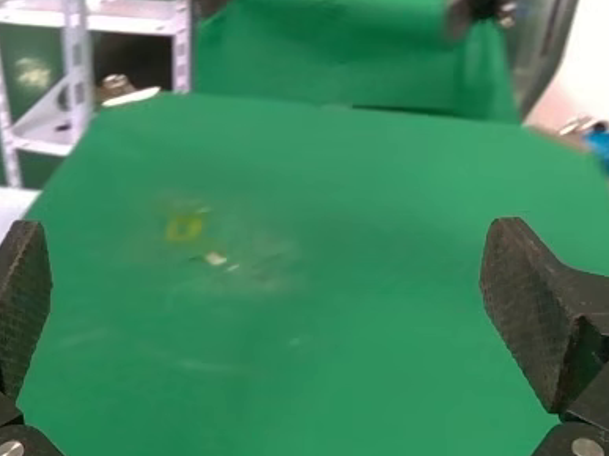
Not the pixel distance, the real one: how far is point 71,10 from point 329,148 in centimeters? Tell me briefly.
roughly 34.2cm
What's the depth to point 568,175 in centimeters? Tell me briefly.
Close to 82.1cm.
depth of point 496,370
In centimeters, please. Answer in a sentence.
Its depth is about 56.5cm.
Between point 159,327 and point 329,148, which is further from where the shot was taken? Tell me briefly.
point 329,148
Estimate the real-world distance between point 568,175 and point 496,370. In centimeters, please. Tell me briefly.
About 34.3cm.
What is the distance between the camera and point 449,63 in centimeters? Tell me briefly.
Looks like 143.6cm.
What's the range from the camera to point 255,285 in centimeters? Tell me briefly.
Depth: 60.6cm.
